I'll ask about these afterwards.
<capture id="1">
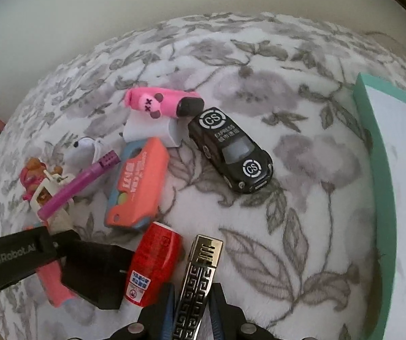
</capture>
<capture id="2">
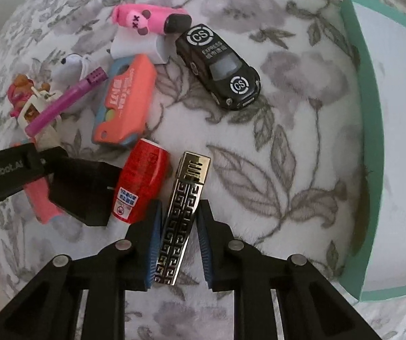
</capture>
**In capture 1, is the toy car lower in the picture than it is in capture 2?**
yes

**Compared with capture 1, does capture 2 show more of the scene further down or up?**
down

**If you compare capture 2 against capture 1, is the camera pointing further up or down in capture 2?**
down

